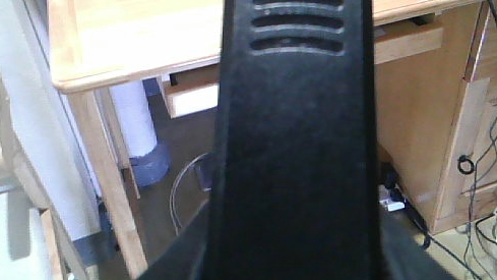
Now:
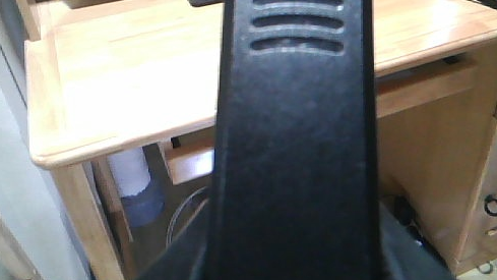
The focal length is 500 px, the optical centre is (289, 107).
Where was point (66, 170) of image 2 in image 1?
[81, 96]
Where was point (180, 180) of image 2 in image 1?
[177, 114]
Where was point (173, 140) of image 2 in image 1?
[171, 77]
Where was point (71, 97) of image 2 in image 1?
[86, 39]
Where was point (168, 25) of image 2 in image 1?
out of view
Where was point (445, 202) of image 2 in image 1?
[425, 164]
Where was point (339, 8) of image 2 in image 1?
moved
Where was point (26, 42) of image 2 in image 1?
out of view
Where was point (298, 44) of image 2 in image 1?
moved
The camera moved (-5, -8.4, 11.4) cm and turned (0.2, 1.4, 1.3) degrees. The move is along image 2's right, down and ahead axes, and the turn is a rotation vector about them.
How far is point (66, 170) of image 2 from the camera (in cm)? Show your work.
In image 1: (81, 96)
Lens distortion: small
With the camera's turn undone = (81, 96) rotated by (-0.2, -1.4, -1.3) degrees = (66, 103)
Shift in y = 103 - 170 = -67 px
Pixels from centre = 103 - 107 = -4 px
Depth = (focal length × move down - pixels from centre × move ahead) / shift = (500 × (-8.4) - (-4) × 11.4) / (-67) = (-4200 - (-45.6)) / (-67) = -4154.4 / (-67) = 62.0 cm
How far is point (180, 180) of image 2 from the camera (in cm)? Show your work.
In image 1: (177, 114)
Lens distortion: small
With the camera's turn undone = (177, 114) rotated by (-0.2, -1.4, -1.3) degrees = (164, 118)
Shift in y = 118 - 180 = -62 px
Pixels from centre = 118 - 107 = 11 px
Depth = (focal length × move down - pixels from centre × move ahead) / shift = (500 × (-8.4) - 11 × 11.4) / (-62) = (-4200 - 125.4) / (-62) = -4325.4 / (-62) = 69.8 cm
